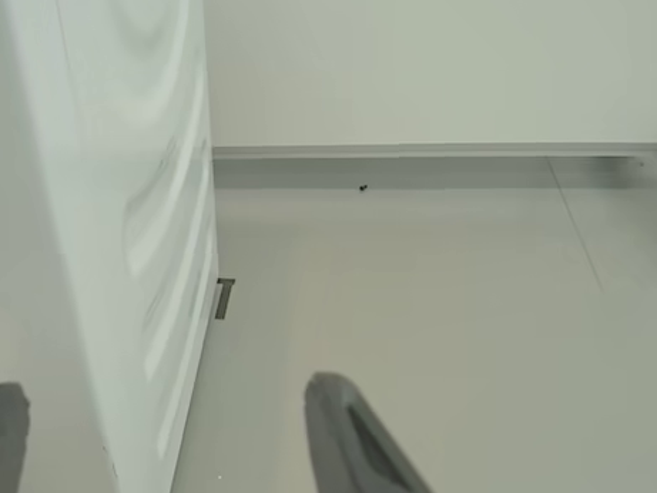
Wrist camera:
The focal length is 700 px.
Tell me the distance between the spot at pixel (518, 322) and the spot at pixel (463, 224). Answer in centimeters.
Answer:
19.4
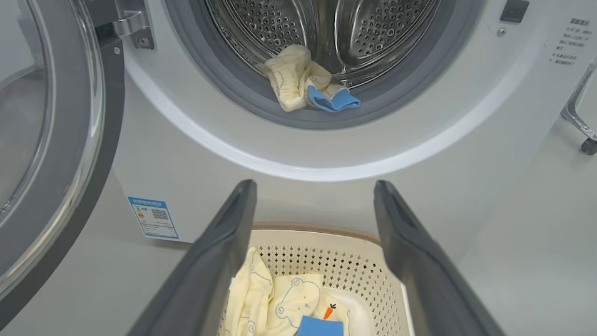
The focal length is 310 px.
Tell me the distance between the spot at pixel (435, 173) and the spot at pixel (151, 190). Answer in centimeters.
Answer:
43.1
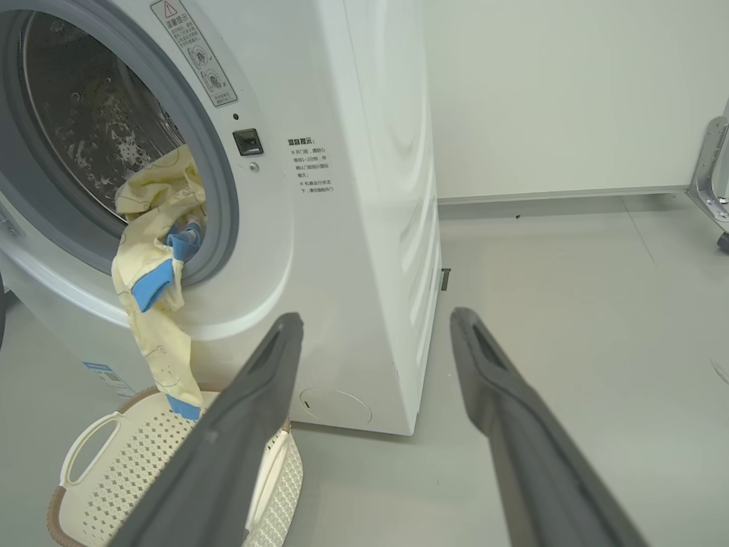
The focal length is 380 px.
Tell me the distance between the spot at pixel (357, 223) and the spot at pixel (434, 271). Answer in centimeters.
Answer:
44.9
